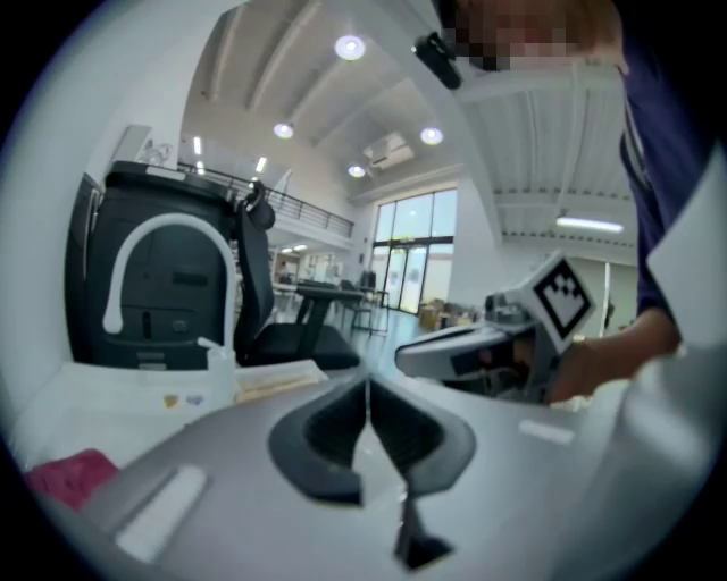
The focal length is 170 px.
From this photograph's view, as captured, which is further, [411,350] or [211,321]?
[211,321]

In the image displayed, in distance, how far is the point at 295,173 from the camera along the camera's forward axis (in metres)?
4.64

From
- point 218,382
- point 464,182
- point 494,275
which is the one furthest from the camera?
point 464,182

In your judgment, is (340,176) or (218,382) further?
(340,176)

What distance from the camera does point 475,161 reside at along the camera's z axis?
55.37 inches

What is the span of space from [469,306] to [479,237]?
1673 mm

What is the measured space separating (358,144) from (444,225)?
357.5 centimetres

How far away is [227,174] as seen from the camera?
3.54m

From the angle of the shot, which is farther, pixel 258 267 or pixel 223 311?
pixel 258 267

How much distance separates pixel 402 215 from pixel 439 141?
8.401 feet

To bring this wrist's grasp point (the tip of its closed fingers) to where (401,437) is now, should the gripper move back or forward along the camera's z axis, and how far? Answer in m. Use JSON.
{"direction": "back", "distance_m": 0.041}

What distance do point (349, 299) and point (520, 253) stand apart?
4.28 m

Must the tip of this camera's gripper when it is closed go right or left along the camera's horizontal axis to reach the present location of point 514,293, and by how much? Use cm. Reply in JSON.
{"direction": "right", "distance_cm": 13.4}

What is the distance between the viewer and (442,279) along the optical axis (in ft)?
14.46

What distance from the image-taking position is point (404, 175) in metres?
4.65

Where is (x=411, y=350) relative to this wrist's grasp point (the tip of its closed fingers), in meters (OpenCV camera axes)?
(0.037, 0.005, 0.043)

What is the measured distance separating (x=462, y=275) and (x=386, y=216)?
350.4 cm

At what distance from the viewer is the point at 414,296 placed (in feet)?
16.22

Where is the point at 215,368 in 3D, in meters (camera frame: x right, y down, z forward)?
(-0.291, 0.157, 0.253)

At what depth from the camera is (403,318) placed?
13.913 ft

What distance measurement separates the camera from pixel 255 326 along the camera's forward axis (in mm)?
562

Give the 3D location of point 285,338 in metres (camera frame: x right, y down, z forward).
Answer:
(-0.370, 0.238, 0.748)

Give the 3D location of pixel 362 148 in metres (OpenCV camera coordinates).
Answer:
(-0.036, -4.353, 4.400)

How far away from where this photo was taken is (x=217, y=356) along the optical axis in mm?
258

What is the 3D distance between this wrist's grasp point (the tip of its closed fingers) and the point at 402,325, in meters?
3.57

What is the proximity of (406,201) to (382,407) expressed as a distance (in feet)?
20.57

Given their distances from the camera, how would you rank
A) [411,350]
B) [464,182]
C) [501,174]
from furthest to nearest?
[464,182] → [501,174] → [411,350]
